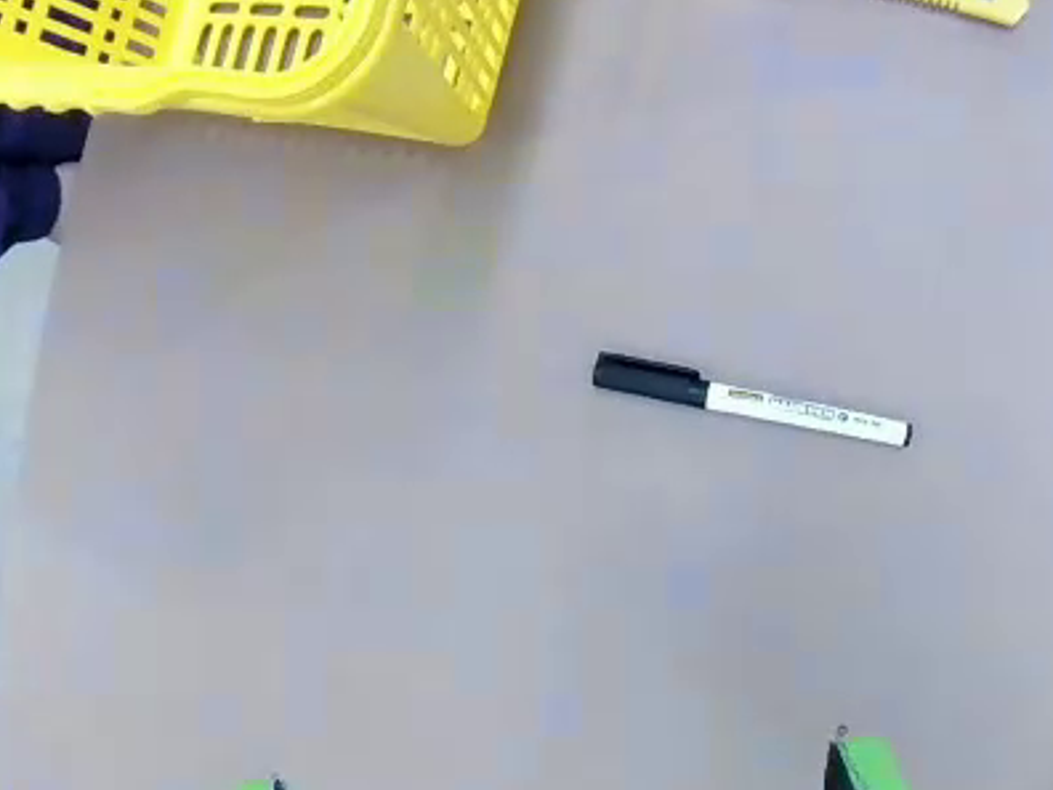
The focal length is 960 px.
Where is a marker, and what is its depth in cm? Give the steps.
Location: (618, 373)
Edge pixels: (597, 368), (910, 432)
Apparent span = √((910 − 597)² + (432 − 368)²) = 319 px
Actual span ≈ 13.7 cm
Distance from the camera = focal length × actual span / apparent span = 960 × 13.7 / 319 = 41.2 cm
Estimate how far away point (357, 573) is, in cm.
46.1
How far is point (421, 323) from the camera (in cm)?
44.2
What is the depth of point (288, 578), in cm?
47.3
